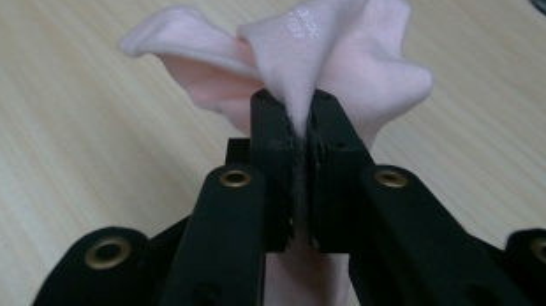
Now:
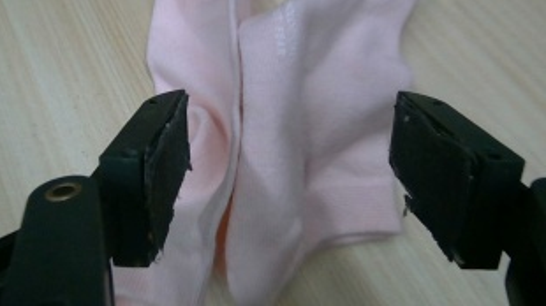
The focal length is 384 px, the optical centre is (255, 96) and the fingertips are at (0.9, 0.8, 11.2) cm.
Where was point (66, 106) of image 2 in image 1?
[6, 174]
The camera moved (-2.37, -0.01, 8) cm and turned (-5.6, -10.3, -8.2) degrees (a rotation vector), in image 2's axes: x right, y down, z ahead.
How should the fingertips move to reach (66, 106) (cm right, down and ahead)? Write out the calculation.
In image 1: (6, 174)
Lens distortion: small, but the point shifts too little to triangulate reliably
Depth ≈ 16.6 cm
Right of the camera = (x - centre x) · depth / focal length = (66 - 255) · 16.6 / 384 = -8.2 cm
Down from the camera = (y - centre y) · depth / focal length = (106 - 96) · 16.6 / 384 = 0.4 cm
Offset = (right, down, depth) - fingertips = (-8.2, 0.4, 16.6) - (0.9, 0.8, 11.2) = (-9.1, -0.4, 5.4) cm
Is that point where the fingertips would close? no
